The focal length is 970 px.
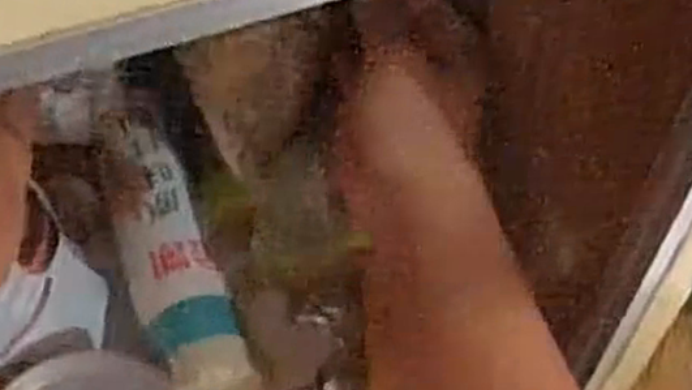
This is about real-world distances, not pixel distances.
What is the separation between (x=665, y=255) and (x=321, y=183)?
171 mm

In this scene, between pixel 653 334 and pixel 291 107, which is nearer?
pixel 653 334

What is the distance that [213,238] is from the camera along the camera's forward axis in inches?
19.78

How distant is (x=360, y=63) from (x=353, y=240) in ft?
0.269

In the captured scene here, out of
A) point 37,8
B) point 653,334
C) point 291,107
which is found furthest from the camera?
point 291,107

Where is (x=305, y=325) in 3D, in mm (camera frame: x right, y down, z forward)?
(-20, 64, 477)

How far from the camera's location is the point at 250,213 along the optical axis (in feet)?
1.596

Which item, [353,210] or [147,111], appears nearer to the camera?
[353,210]

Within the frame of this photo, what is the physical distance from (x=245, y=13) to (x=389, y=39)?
0.257m

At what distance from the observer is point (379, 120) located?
43.5cm

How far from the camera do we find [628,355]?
42.4cm

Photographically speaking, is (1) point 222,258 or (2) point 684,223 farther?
(1) point 222,258

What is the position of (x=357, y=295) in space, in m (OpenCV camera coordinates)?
(0.005, 0.047, 0.452)

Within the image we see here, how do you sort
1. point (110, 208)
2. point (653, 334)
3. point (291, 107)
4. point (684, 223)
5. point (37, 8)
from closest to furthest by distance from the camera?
point (37, 8)
point (684, 223)
point (653, 334)
point (291, 107)
point (110, 208)

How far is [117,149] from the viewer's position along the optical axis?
1.736 feet

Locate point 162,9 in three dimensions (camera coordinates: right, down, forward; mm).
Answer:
(-30, -31, 161)

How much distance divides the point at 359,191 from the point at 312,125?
4.0cm

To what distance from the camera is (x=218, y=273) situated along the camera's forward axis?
0.499 metres

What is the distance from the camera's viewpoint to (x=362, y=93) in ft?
1.441

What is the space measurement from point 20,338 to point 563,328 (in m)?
0.246

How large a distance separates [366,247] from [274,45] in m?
0.105

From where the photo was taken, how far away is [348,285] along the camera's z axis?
0.455m

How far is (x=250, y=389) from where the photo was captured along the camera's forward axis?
0.476m
